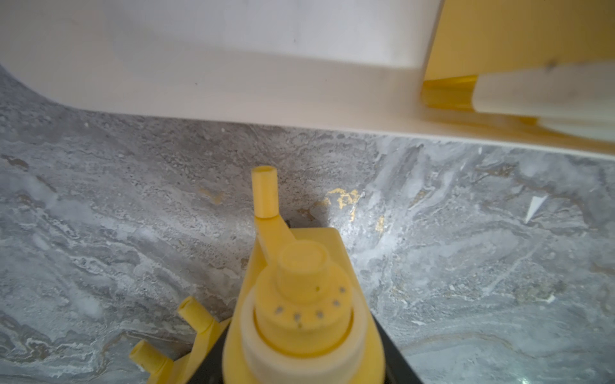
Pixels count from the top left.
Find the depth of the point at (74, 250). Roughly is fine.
0.13 meters

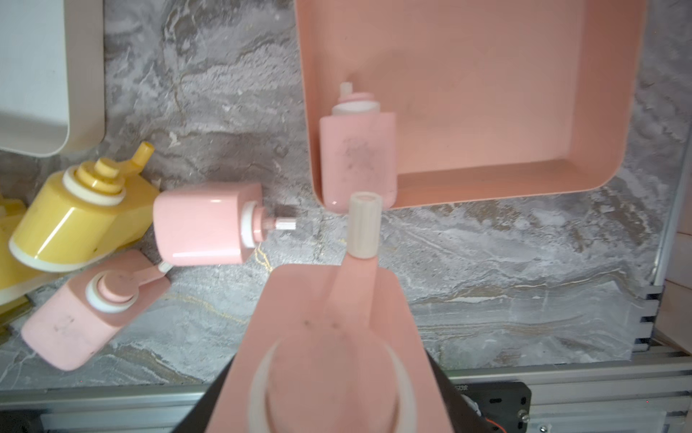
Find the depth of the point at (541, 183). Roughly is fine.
0.23 meters

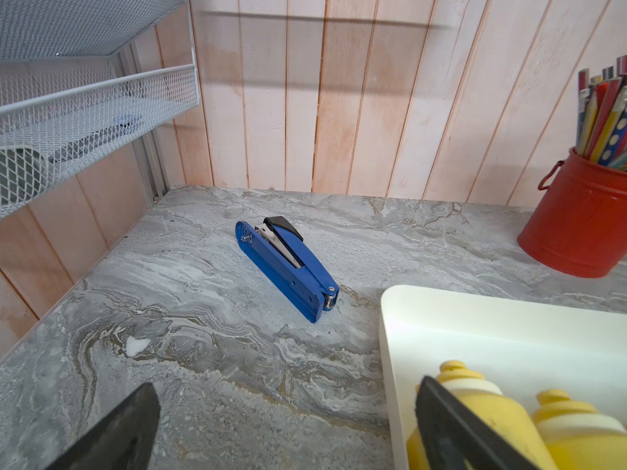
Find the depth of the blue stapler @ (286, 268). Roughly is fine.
0.26 meters

